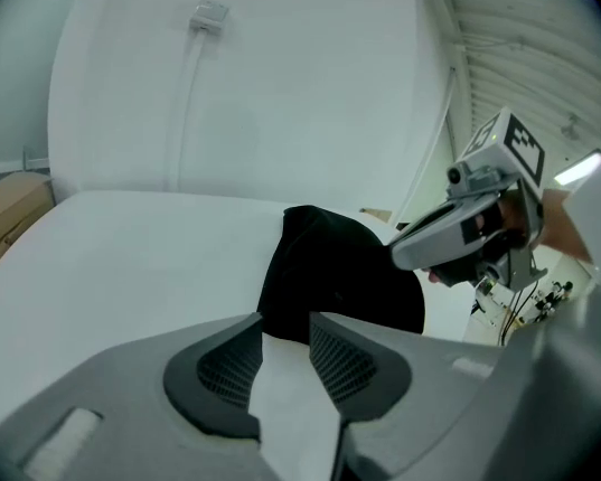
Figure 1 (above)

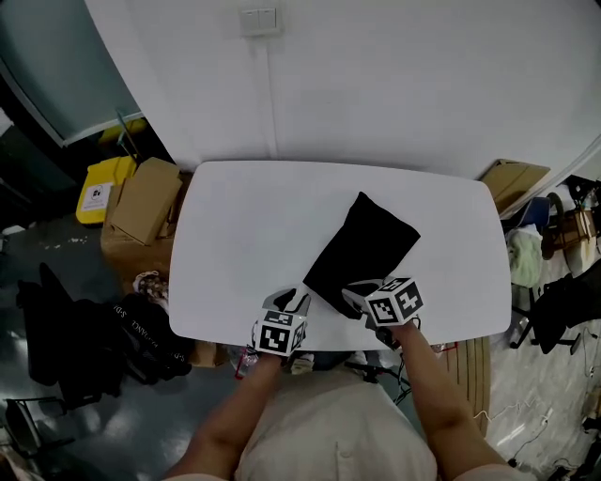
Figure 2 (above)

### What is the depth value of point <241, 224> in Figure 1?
about 36.2 centimetres

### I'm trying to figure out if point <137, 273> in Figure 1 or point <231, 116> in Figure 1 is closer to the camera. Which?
point <137, 273> in Figure 1

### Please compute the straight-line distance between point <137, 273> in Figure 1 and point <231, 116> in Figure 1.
about 46.7 centimetres

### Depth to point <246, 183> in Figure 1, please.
about 54.5 centimetres

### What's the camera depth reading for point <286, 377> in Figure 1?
about 14.4 centimetres

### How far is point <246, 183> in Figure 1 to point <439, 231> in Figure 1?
about 55.5 centimetres

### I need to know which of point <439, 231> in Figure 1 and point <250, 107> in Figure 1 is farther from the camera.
point <250, 107> in Figure 1

